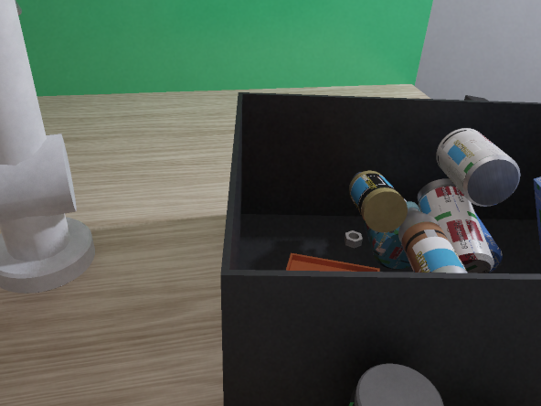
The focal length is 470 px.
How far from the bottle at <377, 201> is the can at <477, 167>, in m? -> 0.132 m
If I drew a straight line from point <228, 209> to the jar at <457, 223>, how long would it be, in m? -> 0.349 m
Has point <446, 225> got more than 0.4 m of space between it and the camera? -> Yes
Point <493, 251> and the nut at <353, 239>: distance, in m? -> 0.203 m
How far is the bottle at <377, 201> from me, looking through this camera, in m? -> 0.601 m
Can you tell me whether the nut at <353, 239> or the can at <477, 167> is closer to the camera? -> The can
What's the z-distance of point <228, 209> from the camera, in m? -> 0.442 m
